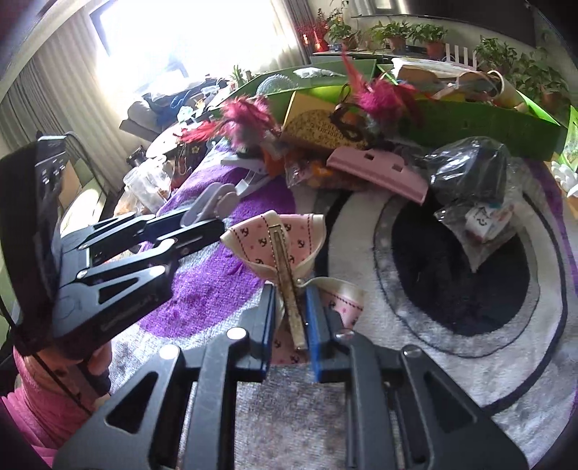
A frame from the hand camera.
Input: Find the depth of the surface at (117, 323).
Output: about 6.7cm
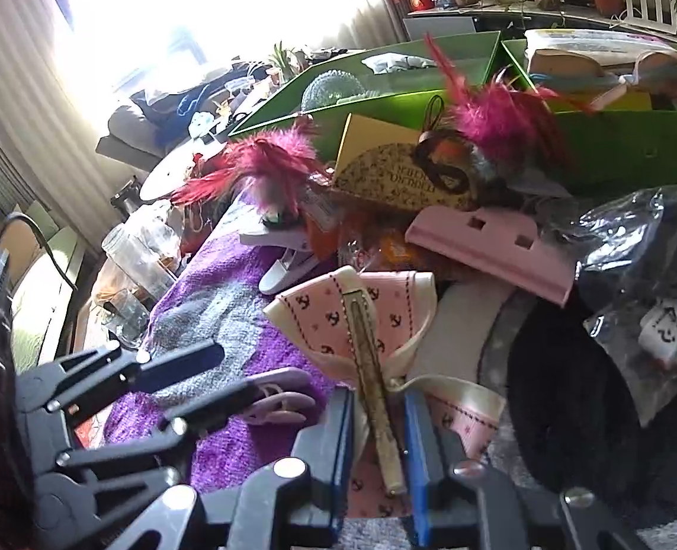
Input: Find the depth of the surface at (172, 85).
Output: about 151.8cm
